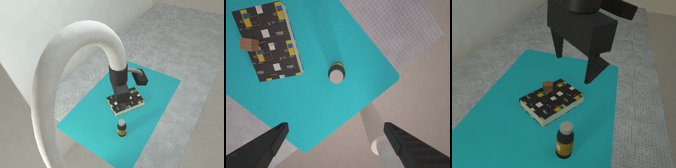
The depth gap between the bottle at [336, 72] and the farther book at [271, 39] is 1.9 inches.
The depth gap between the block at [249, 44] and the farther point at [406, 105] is 41.1 inches.
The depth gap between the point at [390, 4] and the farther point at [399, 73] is 35.8 inches.
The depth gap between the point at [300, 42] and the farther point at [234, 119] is 3.1 inches.
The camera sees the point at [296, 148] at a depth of 17.9 inches.
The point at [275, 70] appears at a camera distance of 13.1 inches.
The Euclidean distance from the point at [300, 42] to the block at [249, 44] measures 4.7 inches.
